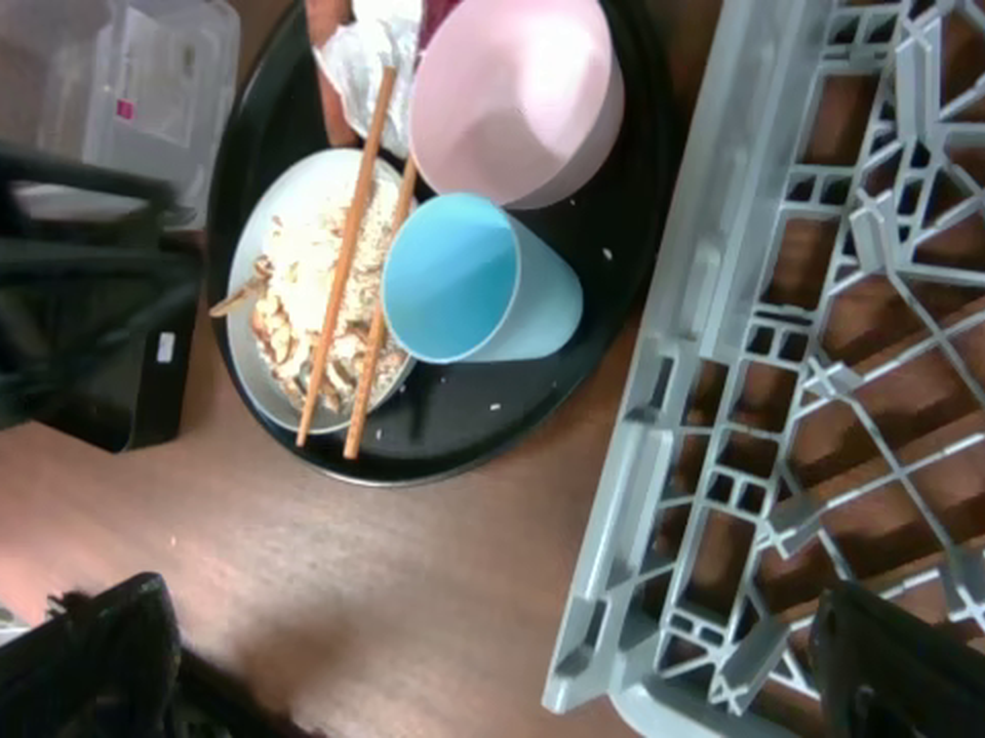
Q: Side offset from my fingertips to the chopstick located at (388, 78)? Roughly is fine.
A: In the left-right direction, the chopstick located at (388, 78) is displaced from the claw by 62 millimetres to the left.
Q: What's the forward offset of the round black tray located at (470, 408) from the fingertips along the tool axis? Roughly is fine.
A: The approach-axis offset between the TCP and the round black tray located at (470, 408) is 271 millimetres.
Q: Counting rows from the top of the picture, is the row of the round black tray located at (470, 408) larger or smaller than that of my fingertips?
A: The row number is smaller for the round black tray located at (470, 408).
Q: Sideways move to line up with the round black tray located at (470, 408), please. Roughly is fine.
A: Lining my fingers up with the round black tray located at (470, 408) takes a sideways move of 10 millimetres to the left.
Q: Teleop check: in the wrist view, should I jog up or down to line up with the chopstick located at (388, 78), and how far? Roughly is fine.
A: To bring the jaws onto the chopstick located at (388, 78) vertically in the wrist view, the gripper should travel 63 millimetres up.
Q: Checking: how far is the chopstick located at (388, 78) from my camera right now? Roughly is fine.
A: From where the picture was taken, the chopstick located at (388, 78) is about 411 millimetres away.
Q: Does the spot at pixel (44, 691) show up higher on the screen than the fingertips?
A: No.
